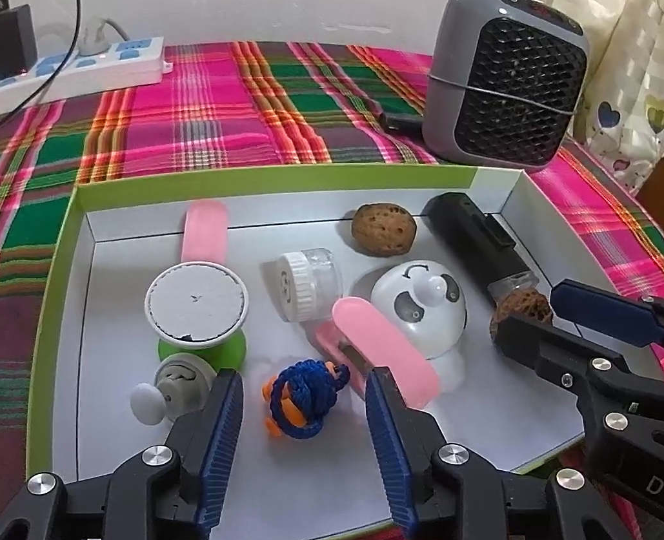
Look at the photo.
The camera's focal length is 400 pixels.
How much more depth does the spot at pixel (x=202, y=346) have than the spot at pixel (x=430, y=457)?
=> 3.3 cm
is the spot at pixel (x=124, y=486) further away than 3 cm from cam
(Y/N)
=> Y
Which one is more distant from the lens: the spot at pixel (x=461, y=230) or the spot at pixel (x=632, y=212)?
=> the spot at pixel (x=632, y=212)
What is the true 3D distance from the spot at pixel (x=461, y=230) to the spot at pixel (x=202, y=346)?
=> 13.9 cm
